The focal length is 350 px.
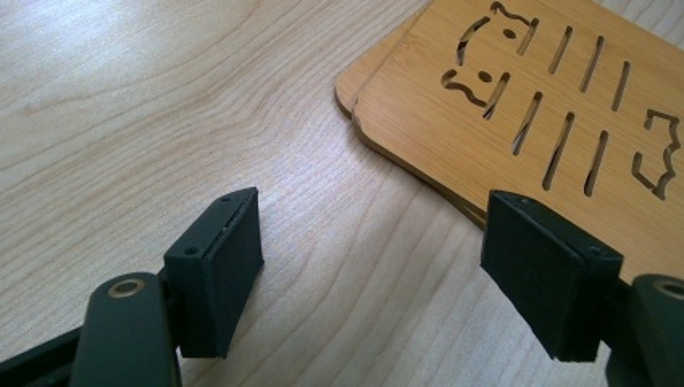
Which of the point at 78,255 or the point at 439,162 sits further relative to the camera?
the point at 439,162

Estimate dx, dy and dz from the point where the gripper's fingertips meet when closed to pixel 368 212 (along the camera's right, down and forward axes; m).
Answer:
(-0.001, 0.000, 0.007)

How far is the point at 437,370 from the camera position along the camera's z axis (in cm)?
10.4

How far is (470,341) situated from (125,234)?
0.11 metres

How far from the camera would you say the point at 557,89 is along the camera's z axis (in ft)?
0.48

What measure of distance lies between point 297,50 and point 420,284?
102mm

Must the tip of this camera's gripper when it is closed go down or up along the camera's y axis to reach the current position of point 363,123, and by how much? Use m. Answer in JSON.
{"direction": "up", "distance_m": 0.031}

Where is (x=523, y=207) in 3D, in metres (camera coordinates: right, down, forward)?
(0.044, 0.003, 0.084)

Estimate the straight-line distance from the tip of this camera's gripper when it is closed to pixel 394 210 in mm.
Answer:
12

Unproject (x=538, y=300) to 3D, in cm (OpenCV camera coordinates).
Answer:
(4.3, 2.4, 7.6)

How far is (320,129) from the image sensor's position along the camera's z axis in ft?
0.42

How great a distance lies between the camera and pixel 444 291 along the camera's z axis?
0.372 ft

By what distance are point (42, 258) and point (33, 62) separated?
7.1cm

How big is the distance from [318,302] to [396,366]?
0.03 m

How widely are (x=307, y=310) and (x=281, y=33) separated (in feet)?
0.36

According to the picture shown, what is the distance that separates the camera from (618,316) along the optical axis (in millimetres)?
63

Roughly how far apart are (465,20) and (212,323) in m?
0.16

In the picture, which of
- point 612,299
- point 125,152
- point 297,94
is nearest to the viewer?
point 612,299

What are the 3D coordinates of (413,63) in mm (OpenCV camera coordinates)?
(29, -51, 138)

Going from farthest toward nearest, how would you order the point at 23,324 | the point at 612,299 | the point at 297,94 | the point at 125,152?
the point at 297,94 > the point at 125,152 > the point at 23,324 > the point at 612,299

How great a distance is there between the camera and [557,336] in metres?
0.07

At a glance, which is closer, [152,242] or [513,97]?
[152,242]

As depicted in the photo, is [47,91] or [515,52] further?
[515,52]

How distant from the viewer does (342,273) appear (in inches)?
4.33

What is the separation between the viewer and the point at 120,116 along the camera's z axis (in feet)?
0.39

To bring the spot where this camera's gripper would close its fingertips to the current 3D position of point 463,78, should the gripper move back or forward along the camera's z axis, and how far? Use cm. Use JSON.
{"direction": "forward", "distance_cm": 2.7}

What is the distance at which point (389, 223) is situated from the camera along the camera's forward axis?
11.9cm
